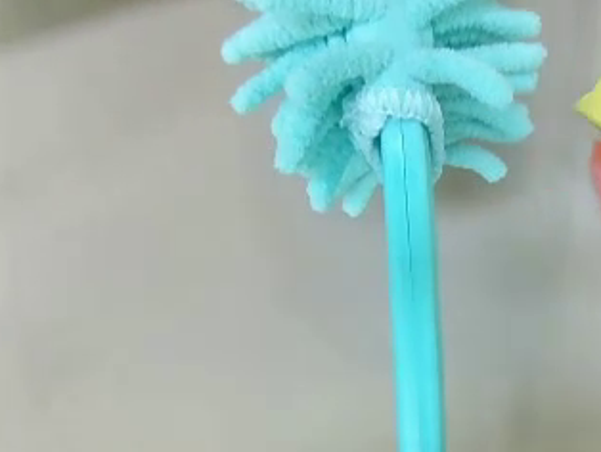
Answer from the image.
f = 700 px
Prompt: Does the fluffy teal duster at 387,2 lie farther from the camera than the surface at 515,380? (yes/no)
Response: no

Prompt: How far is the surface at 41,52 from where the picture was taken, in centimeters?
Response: The depth is 38.8 centimeters.

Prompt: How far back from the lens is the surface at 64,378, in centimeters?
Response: It's roughly 37.1 centimeters from the lens.

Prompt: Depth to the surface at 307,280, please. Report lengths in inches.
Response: Around 12.4 inches.

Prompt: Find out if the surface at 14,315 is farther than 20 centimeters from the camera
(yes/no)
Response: yes

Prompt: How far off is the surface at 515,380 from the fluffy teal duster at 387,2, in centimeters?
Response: ~18.7 centimeters

